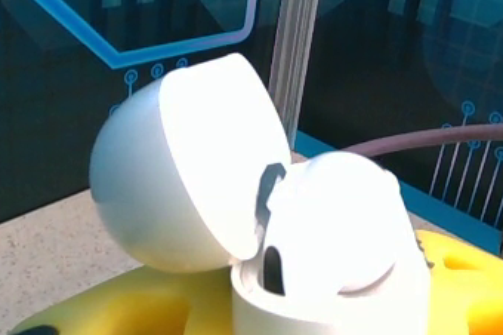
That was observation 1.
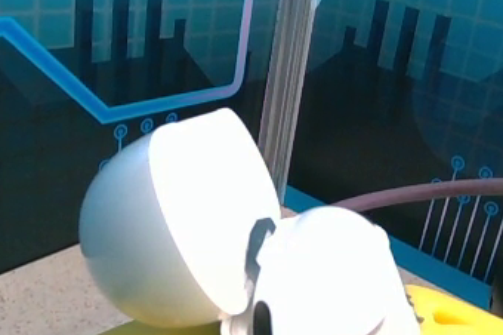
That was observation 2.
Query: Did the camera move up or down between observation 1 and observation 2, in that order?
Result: Up
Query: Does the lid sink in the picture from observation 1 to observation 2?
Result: Yes
